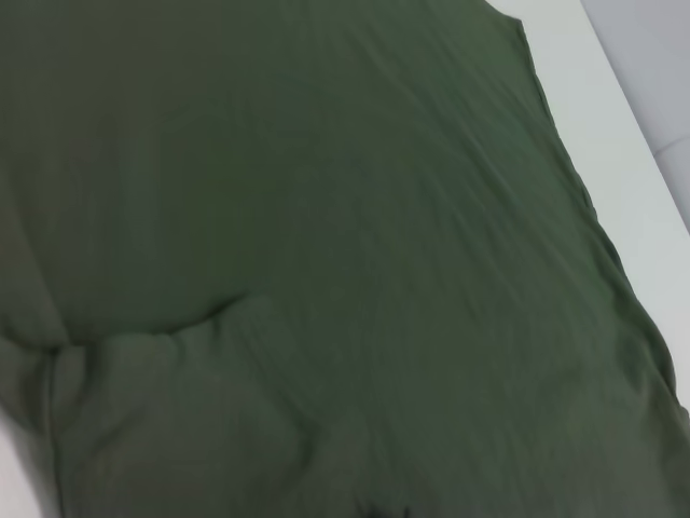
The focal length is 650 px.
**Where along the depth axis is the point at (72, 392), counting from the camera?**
172 mm

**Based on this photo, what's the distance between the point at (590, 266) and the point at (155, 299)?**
395 mm

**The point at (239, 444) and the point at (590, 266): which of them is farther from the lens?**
the point at (590, 266)

